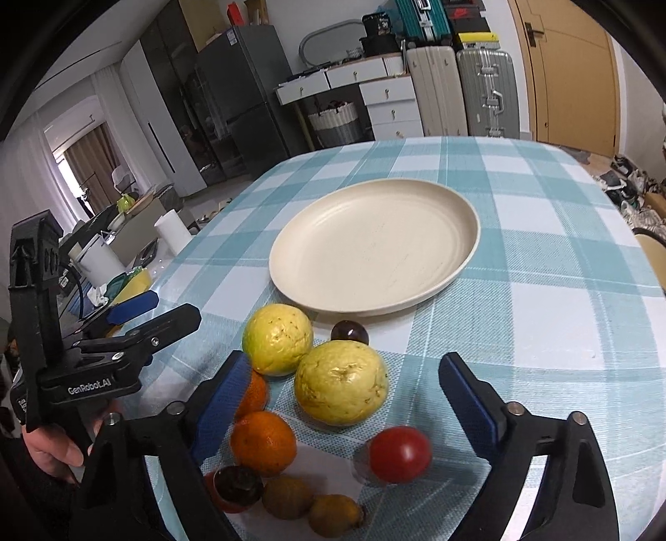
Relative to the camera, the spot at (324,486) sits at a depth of 4.4in.
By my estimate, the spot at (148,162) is 87.8in from the camera.
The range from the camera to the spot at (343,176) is 15.5in.
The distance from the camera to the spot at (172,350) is 8.9in.
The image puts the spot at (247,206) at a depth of 17.0in.
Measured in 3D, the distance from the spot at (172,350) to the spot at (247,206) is 11.9in.
